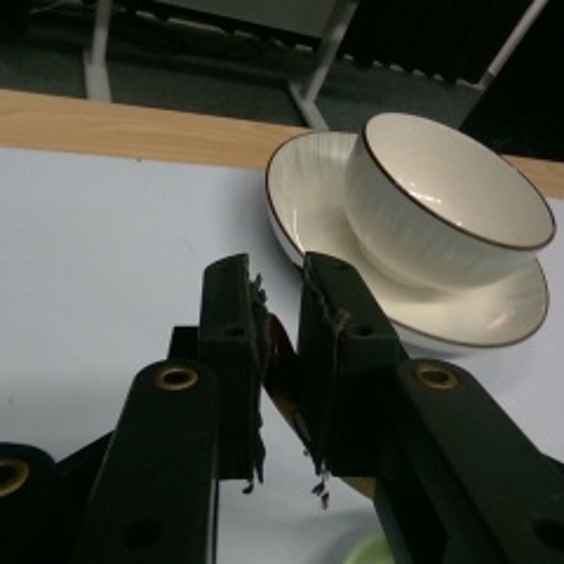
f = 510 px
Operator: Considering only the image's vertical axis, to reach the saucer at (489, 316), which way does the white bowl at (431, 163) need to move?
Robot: Down.
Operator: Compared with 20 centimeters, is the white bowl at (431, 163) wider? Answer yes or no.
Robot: No.
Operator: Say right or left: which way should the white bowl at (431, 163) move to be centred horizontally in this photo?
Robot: Left.
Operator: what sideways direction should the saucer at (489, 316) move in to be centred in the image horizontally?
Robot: Left.
